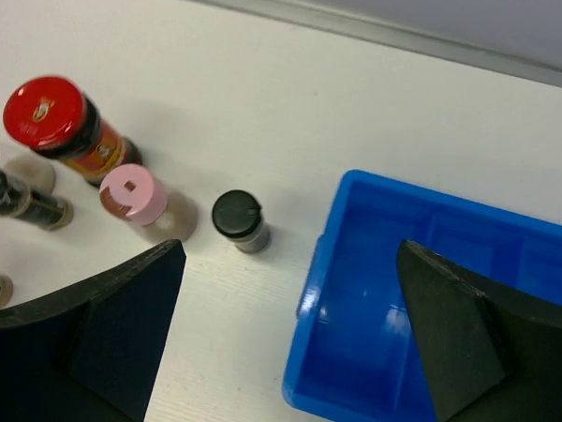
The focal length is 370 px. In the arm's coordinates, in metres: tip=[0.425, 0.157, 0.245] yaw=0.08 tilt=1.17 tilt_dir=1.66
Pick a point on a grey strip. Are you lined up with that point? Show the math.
Grey strip: at (366, 28)
Where the gripper would land if it went straight down: (296, 290)
Error right in the image ≈ 0.093 m
Error up in the image ≈ 0.330 m
Image right, in the arm's axes = (cos(yaw), sin(yaw)) = (cos(0.08), sin(0.08)) = (0.997, 0.080)
Image up, in the arm's axes = (-sin(yaw), cos(yaw)) = (-0.080, 0.997)
Move = error right × image right + error up × image up = 0.093 × (0.997, 0.080) + 0.330 × (-0.080, 0.997) = (0.066, 0.336) m
Goal = tip + move = (0.425, 0.157) + (0.066, 0.336) = (0.491, 0.493) m
Length of the move = √(0.066² + 0.336²) = 0.342 m
Lined up (within 0.02 m)? 0.342 ≥ 0.02, so no
